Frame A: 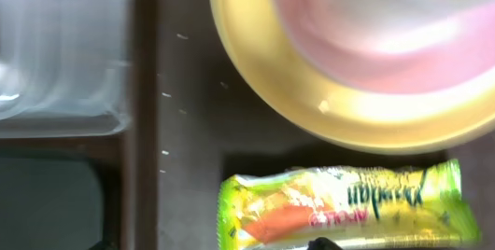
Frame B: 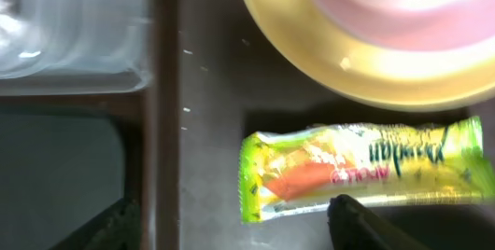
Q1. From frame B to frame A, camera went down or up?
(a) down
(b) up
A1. b

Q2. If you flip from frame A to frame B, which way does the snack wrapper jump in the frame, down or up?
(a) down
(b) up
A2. b

